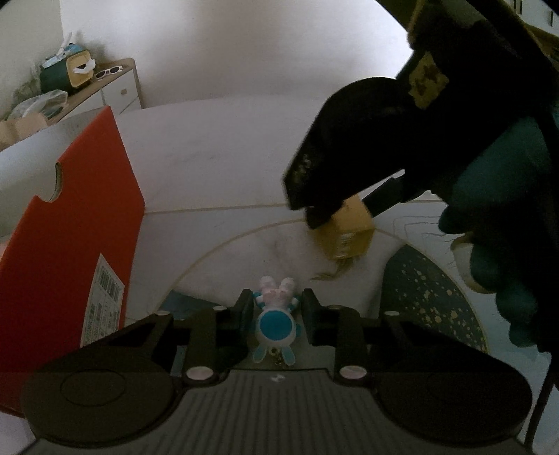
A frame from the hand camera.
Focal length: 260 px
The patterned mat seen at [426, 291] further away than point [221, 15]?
No
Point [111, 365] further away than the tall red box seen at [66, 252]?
No
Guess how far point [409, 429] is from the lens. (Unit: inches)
1.4 inches
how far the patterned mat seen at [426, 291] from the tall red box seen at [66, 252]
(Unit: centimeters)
24.1 centimeters
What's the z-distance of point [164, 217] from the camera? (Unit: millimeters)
229 millimeters
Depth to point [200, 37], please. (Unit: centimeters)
79.0 centimeters
